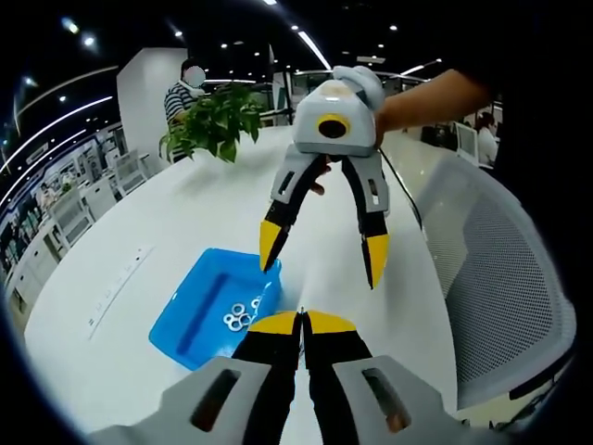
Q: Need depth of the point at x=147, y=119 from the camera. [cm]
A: 192.6 cm
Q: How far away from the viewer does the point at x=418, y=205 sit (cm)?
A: 40.0 cm
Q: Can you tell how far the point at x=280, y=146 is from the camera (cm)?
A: 96.8 cm
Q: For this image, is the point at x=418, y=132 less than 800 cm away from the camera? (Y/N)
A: Y
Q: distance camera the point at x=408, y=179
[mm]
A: 2409 mm
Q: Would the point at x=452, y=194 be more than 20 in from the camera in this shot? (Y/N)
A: N
